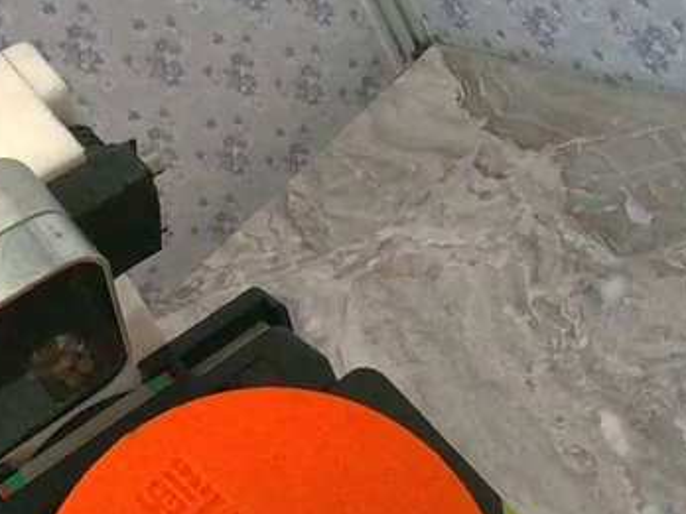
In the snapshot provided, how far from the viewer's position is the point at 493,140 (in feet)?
2.34

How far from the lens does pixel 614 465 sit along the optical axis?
47.4cm

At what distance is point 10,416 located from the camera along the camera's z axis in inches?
4.44

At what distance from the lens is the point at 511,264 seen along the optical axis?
60.9 cm

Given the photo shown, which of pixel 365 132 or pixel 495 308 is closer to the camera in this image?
pixel 495 308

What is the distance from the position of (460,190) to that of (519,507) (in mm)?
297

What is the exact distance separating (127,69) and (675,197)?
49.4 cm

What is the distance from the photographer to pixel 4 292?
92 mm

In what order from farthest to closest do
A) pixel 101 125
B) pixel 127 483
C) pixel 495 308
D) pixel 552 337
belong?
pixel 101 125 → pixel 495 308 → pixel 552 337 → pixel 127 483

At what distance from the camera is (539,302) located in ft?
1.89

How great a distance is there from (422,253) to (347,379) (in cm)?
51.1

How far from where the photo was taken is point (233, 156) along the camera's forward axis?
0.84 metres

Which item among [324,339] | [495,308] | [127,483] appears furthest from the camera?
[324,339]

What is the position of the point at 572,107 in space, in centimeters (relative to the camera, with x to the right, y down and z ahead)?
(19.7, -13.0, 69.7)

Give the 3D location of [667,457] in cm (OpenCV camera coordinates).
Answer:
(18.7, 11.7, 46.5)

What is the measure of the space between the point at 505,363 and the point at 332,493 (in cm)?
49.1

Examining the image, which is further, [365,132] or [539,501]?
[365,132]

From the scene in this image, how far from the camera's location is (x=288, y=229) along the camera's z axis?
763 millimetres

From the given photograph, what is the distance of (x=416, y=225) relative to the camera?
0.68 metres

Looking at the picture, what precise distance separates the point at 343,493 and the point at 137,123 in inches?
28.84

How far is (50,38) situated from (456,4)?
0.40 meters

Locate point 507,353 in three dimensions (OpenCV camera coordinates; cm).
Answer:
(11.5, 6.9, 55.8)
